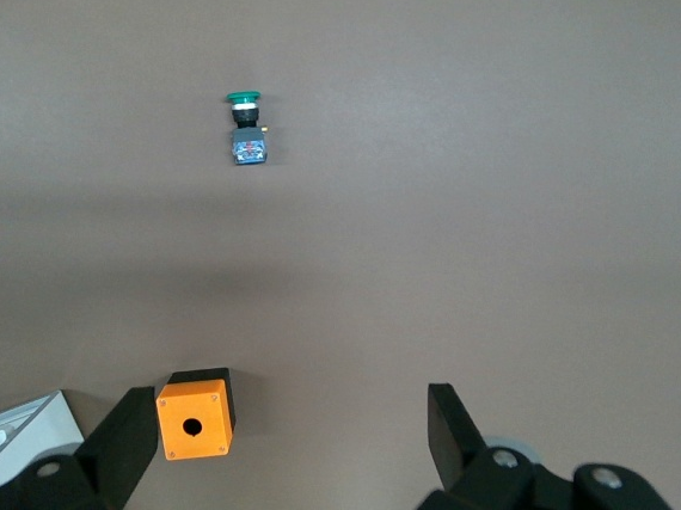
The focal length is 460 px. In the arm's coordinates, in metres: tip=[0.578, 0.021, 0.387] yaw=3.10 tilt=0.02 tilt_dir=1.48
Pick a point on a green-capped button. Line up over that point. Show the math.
Green-capped button: pixel (246, 129)
Going straight down, the gripper lands at: (311, 229)
Offset right in the image ≈ -0.069 m
Offset up in the image ≈ 0.116 m
Image right, in the arm's axes = (cos(yaw), sin(yaw)) = (cos(3.10), sin(3.10)) = (-0.999, 0.042)
Image up, in the arm's axes = (-sin(yaw), cos(yaw)) = (-0.042, -0.999)
Move = offset right × image right + offset up × image up = -0.069 × (-0.999, 0.042) + 0.116 × (-0.042, -0.999) = (0.064, -0.119) m
New position = tip + move = (0.578, 0.021) + (0.064, -0.119) = (0.642, -0.098) m
Length of the move = √(0.064² + (-0.119)²) = 0.135 m
Already lined up (within 0.02 m)? 0.135 ≥ 0.02, so no
